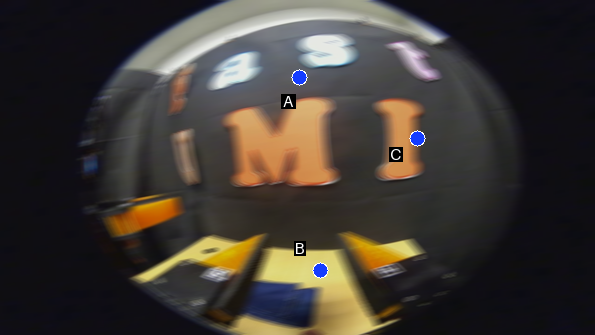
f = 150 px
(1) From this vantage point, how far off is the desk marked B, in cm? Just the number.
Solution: 45.8
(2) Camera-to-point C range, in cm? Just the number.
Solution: 38.4
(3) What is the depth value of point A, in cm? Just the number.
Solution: 40.0
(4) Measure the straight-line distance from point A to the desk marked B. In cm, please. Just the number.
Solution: 79.4
